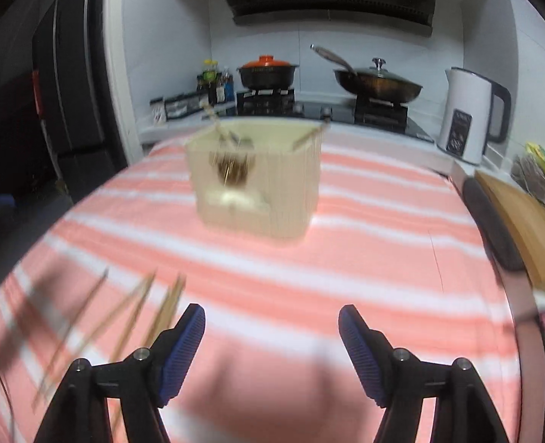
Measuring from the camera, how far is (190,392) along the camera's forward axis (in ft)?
0.491

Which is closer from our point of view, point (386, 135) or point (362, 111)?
point (386, 135)

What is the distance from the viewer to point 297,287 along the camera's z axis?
24.1cm

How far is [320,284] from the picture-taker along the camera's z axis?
0.242 meters

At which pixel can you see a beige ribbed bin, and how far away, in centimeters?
(256, 183), 26.1 centimeters

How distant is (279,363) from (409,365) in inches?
5.56

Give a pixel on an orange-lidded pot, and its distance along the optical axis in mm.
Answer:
[266,69], 709 mm

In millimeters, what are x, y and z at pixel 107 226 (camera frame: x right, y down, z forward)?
(-298, 3, 348)

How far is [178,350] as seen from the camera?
0.242ft

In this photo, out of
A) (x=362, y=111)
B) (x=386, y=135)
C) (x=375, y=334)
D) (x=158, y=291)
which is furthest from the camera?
(x=362, y=111)

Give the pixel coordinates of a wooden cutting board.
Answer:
(522, 228)

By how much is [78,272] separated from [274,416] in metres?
0.336

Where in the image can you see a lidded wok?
[377, 81]

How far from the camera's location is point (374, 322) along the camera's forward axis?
0.198 meters

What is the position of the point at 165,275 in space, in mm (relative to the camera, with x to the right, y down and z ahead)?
(-130, 64, 258)

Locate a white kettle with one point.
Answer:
[465, 117]

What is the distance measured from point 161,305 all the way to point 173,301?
0.050 feet

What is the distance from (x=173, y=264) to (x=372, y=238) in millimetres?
264

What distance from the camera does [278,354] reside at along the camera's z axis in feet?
0.595

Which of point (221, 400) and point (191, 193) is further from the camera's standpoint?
point (191, 193)

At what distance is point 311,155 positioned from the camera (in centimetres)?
25.8

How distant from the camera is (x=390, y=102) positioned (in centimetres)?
64.0
